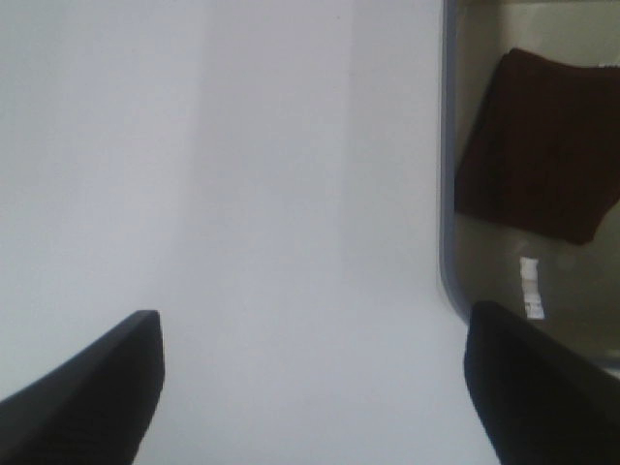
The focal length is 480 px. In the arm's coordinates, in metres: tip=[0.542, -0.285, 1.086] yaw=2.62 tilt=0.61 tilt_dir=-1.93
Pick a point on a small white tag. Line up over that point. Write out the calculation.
Small white tag: pixel (530, 286)
Spot straight below the gripper: (340, 334)
Gap right in the image ≈ 0.166 m
Gap up in the image ≈ 0.041 m
Image right, in the arm's axes = (cos(yaw), sin(yaw)) = (cos(2.62), sin(2.62)) = (-0.867, 0.498)
Image up, in the arm's axes = (-sin(yaw), cos(yaw)) = (-0.498, -0.867)
Move = gap right · image right + gap up · image up = 0.166 · (-0.867, 0.498) + 0.041 · (-0.498, -0.867) = (-0.164, 0.047) m
Goal = tip + move = (0.542, -0.285) + (-0.164, 0.047) = (0.378, -0.238) m
Length of the move = √((-0.164)² + 0.047²) = 0.171 m
Already lined up (within 0.02 m)? 0.171 ≥ 0.02, so no
